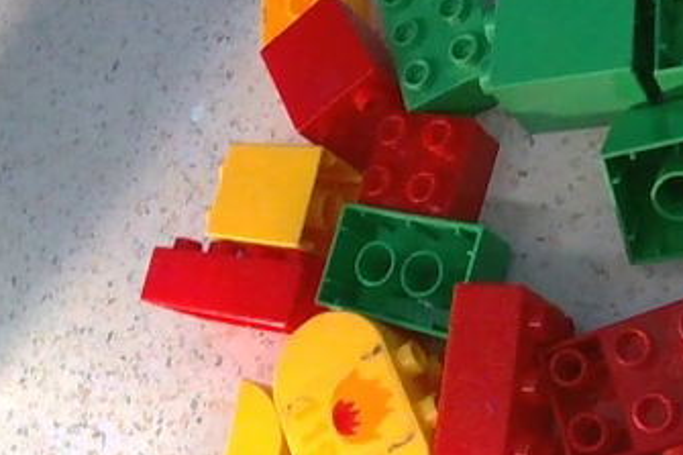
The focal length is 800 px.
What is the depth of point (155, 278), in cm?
26.0
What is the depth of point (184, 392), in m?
0.28
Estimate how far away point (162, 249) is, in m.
0.26
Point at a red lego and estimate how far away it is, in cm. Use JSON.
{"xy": [496, 453], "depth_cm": 18.8}
